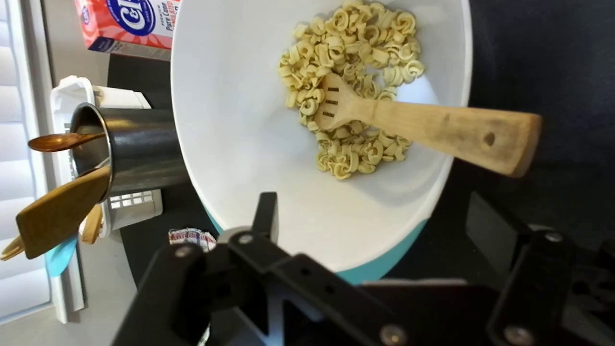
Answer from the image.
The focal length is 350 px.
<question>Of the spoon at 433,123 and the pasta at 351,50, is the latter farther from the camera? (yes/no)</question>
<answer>Yes.</answer>
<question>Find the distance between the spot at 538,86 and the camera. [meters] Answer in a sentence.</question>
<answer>In this image, the depth of the spot at 538,86 is roughly 0.297 meters.</answer>
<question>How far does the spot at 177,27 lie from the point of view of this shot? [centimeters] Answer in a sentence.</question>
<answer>The spot at 177,27 has a depth from the camera of 32.7 centimeters.</answer>
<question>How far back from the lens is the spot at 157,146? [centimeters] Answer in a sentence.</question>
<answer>The depth of the spot at 157,146 is 52.3 centimeters.</answer>
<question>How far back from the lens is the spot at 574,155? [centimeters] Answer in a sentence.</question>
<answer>The z-distance from the camera to the spot at 574,155 is 28.8 centimeters.</answer>
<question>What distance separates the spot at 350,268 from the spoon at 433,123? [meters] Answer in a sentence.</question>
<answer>From the spot at 350,268 to the spoon at 433,123 it is 0.115 meters.</answer>
